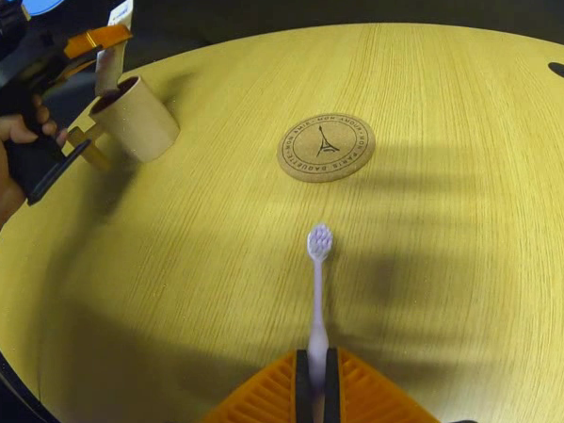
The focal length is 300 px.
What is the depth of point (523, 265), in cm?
17.2
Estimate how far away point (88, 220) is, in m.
0.324
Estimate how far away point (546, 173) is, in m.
0.198
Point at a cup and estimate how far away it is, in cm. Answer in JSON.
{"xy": [129, 113], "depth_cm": 27.7}
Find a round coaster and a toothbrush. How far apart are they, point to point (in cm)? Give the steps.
Round coaster: at (326, 148), depth ≈ 26.9 cm
Toothbrush: at (322, 235), depth ≈ 20.6 cm
Offset in the image plane ≈ 8.9 cm
Depth offset = 26.9 - 20.6 = 6.3 cm
Distance = √(offset in the image plane² + depth offset²) = √(8.9² + 6.3²) = 10.9 cm
